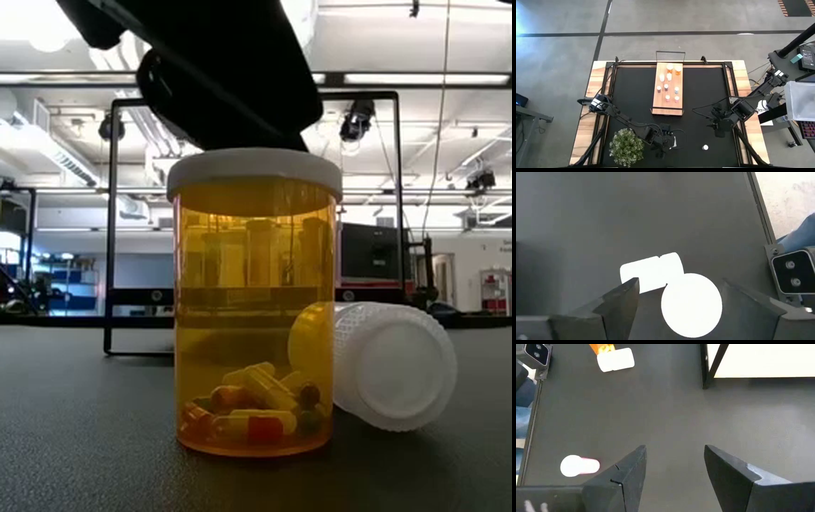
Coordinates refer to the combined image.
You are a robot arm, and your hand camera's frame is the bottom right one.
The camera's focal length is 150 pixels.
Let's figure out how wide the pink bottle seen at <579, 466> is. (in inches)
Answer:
0.9 inches
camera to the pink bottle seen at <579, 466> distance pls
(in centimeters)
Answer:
19.3 centimeters
